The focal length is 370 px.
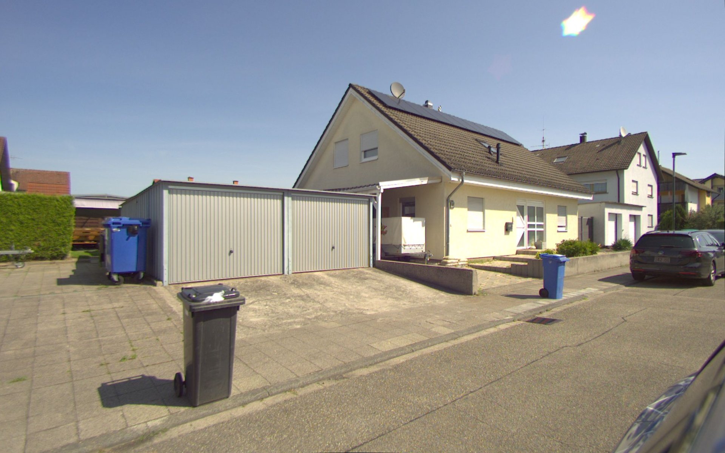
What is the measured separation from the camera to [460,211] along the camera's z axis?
13.7 m

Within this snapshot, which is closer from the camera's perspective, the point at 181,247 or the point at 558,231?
the point at 181,247

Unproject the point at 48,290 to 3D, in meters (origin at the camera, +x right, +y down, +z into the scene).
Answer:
(-5.55, 1.18, 6.74)

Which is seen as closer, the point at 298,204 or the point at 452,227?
the point at 298,204

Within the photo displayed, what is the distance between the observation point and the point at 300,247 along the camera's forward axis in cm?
950

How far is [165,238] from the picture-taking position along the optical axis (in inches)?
295

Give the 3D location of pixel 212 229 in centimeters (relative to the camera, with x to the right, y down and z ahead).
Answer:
(-314, 15, 813)

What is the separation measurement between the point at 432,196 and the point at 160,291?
9435mm

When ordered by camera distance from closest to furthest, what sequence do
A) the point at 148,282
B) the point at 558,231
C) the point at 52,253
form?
the point at 148,282
the point at 52,253
the point at 558,231

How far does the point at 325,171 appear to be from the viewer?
62.2 ft

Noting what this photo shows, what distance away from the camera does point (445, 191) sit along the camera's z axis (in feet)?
43.2

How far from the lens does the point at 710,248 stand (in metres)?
9.72

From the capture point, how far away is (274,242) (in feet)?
29.6

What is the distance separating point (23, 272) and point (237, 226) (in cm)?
562

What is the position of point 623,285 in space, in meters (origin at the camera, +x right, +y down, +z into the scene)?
(7.12, 1.65, 10.02)

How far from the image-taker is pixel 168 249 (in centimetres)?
751

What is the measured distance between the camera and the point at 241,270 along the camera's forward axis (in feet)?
28.0

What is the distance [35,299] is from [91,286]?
3.93 feet

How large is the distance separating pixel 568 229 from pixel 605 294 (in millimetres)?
11866

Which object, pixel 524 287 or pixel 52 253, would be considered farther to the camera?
pixel 52 253

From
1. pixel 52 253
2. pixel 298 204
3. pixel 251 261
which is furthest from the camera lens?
pixel 52 253

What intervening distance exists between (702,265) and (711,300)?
2.69 metres

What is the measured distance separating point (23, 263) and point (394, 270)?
32.7 feet
